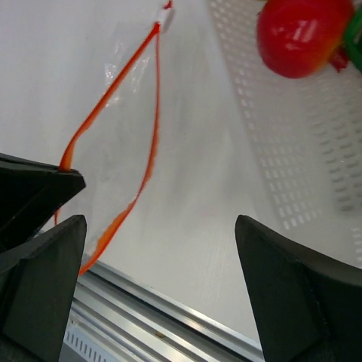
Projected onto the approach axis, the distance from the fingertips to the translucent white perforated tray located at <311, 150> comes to 12.9 centimeters.
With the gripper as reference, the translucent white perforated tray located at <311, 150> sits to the right.
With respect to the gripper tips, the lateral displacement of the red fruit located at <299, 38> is 11.2 centimeters to the right.
